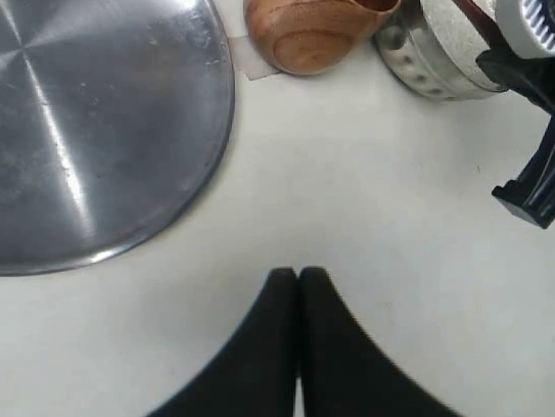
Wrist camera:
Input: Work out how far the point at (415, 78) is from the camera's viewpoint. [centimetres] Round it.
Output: 36
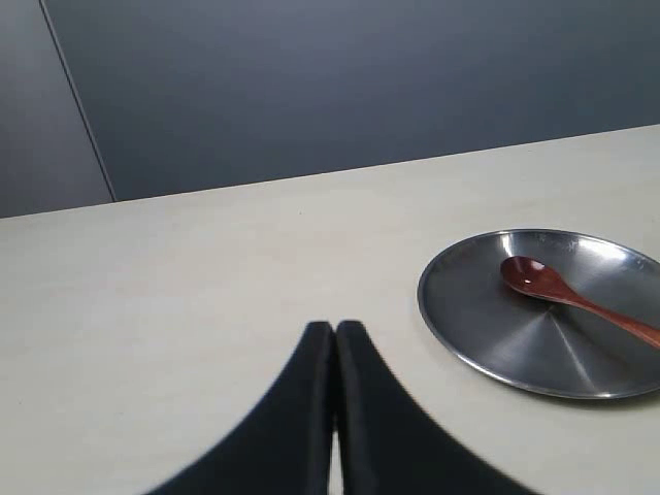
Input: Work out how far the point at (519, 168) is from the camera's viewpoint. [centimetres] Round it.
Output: 64
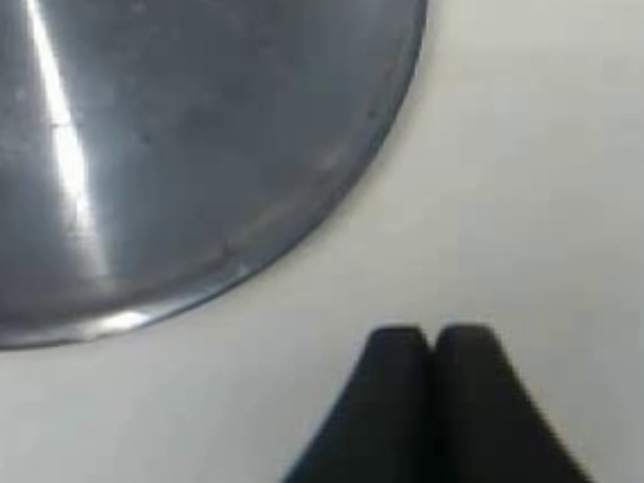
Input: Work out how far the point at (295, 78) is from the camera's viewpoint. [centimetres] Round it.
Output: 25
